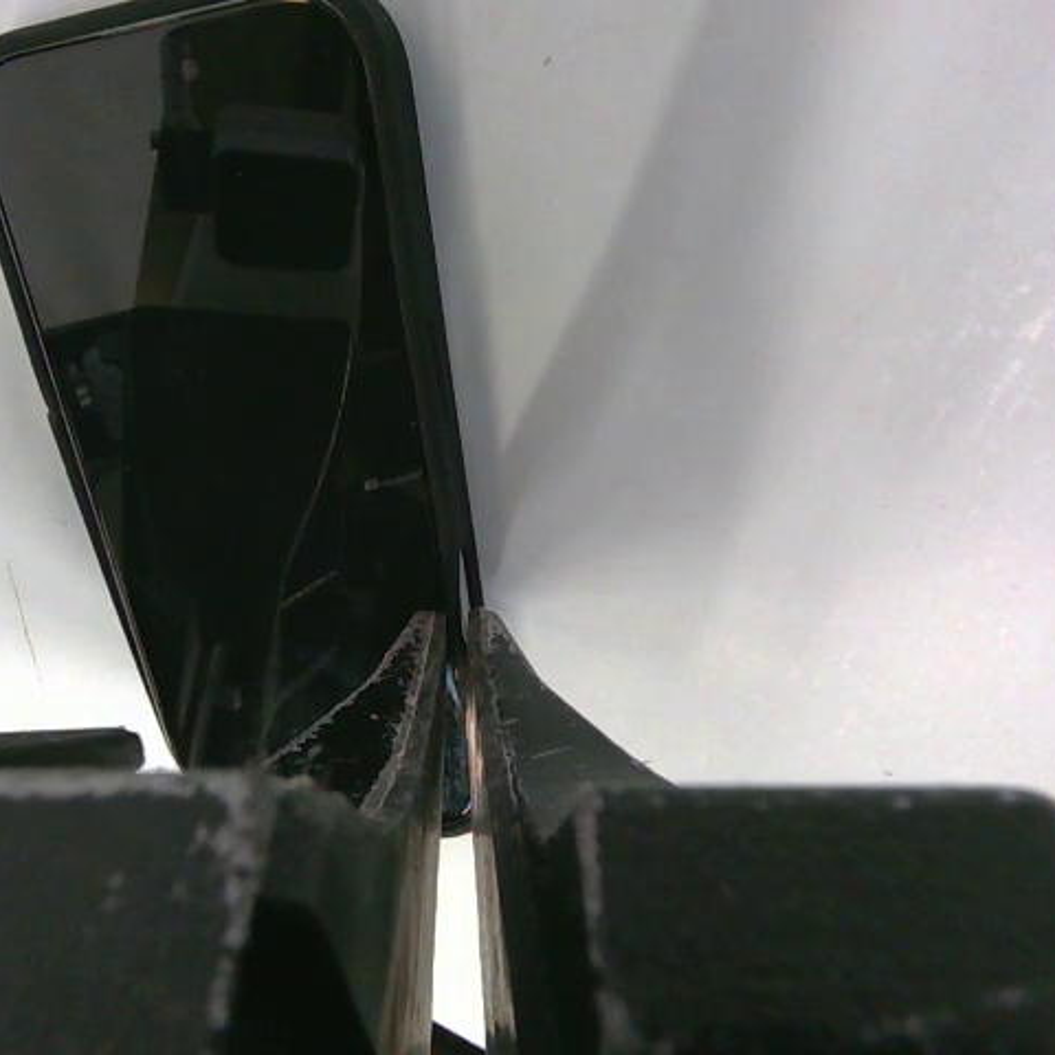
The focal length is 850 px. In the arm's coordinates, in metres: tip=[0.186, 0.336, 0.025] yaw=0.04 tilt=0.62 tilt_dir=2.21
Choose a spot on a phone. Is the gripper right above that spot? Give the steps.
Phone: at (201, 170)
Spot straight below the gripper: (449, 608)
Offset right in the picture ≈ -0.037 m
Offset up in the picture ≈ 0.073 m
Picture right, in the arm's axes = (cos(yaw), sin(yaw)) = (cos(0.04), sin(0.04)) = (0.999, 0.040)
Picture up, in the arm's axes = (-sin(yaw), cos(yaw)) = (-0.040, 0.999)
Move = offset right · picture right + offset up · picture up = -0.037 · (0.999, 0.040) + 0.073 · (-0.040, 0.999) = (-0.040, 0.071) m
New position = tip + move = (0.186, 0.336) + (-0.040, 0.071) = (0.146, 0.407) m
Distance to move = √((-0.040)² + 0.071²) = 0.081 m
Lined up (within 0.02 m)? 0.081 ≥ 0.02, so no
